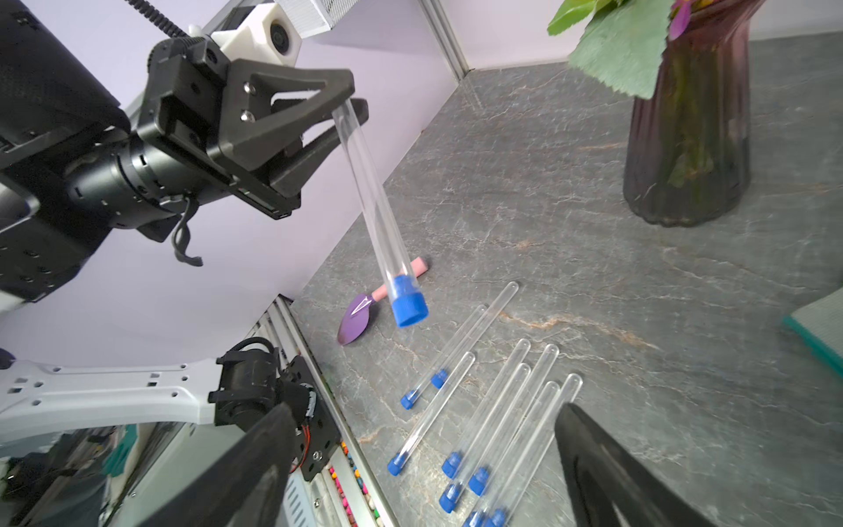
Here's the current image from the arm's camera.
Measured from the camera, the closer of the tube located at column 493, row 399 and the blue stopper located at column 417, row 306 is the blue stopper.
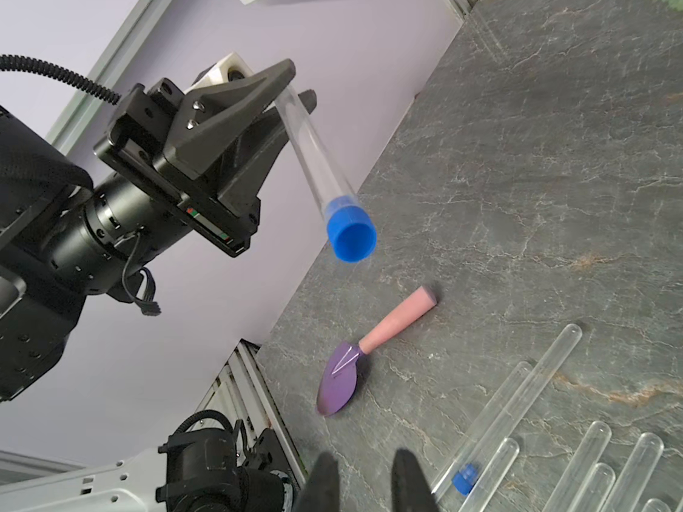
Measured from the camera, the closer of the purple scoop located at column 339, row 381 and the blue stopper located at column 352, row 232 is the blue stopper.
